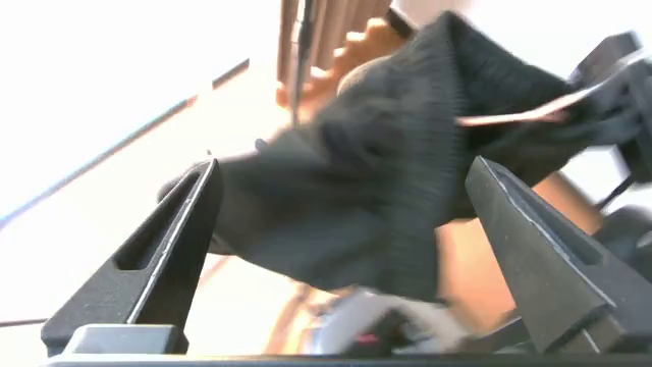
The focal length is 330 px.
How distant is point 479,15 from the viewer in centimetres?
129.2

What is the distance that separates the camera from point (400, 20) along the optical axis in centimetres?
153.2

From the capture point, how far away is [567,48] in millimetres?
1142
